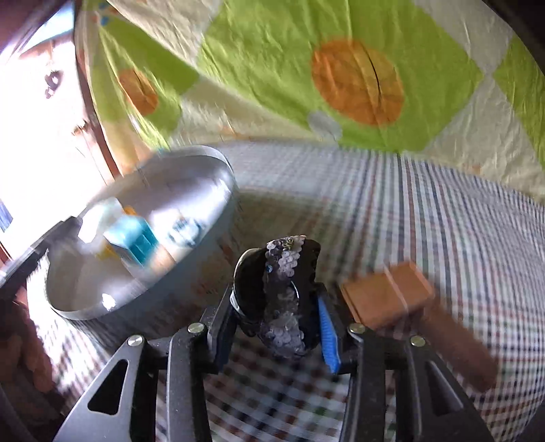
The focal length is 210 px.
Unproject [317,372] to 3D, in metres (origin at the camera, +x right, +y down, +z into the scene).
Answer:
(0.028, 0.092, 0.115)

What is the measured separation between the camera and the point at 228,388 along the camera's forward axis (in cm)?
11.2

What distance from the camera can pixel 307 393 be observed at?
0.346 ft

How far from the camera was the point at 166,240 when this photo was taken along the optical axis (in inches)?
7.02

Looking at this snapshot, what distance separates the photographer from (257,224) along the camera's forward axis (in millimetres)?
230

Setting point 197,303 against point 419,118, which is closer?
point 197,303

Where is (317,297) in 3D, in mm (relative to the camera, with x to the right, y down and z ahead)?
(22, 33, 104)

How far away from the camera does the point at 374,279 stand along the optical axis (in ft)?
0.467

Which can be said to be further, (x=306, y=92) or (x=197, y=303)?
(x=306, y=92)

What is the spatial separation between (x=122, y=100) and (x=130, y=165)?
23.9 cm

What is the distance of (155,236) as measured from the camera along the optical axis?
0.562 ft

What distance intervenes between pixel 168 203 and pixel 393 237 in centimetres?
29.9

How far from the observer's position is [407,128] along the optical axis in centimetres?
27.4

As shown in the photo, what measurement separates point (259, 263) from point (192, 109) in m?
0.451

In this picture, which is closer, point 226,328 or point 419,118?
point 226,328

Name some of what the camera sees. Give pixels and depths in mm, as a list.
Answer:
- black sequinned ornament (283, 299): 101 mm
- checked desk (443, 218): 199 mm

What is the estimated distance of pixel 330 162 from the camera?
12.50 inches

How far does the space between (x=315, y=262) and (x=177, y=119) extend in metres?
0.496
